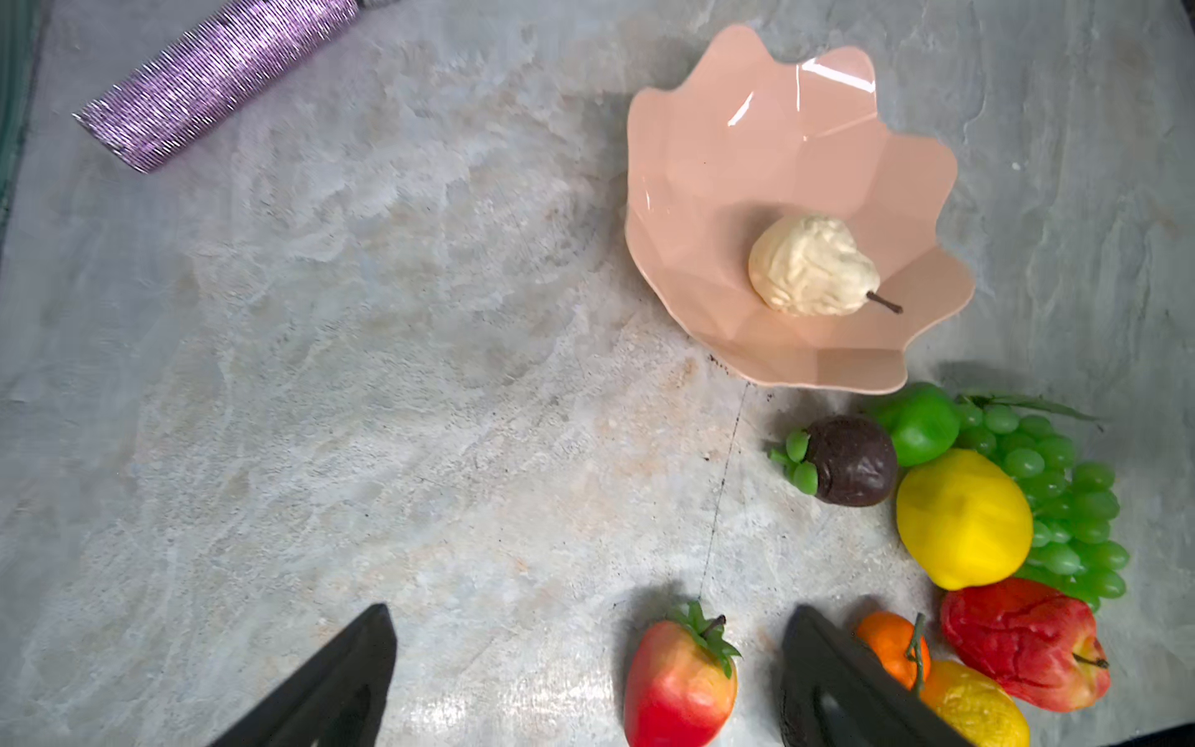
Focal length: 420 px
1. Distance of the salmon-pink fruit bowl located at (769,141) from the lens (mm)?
~334 millimeters
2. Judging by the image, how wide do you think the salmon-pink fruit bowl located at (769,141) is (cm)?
~23.2 centimeters
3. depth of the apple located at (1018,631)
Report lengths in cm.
~25.6 centimeters
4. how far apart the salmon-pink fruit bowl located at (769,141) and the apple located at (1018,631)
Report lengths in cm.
~35.3 centimeters
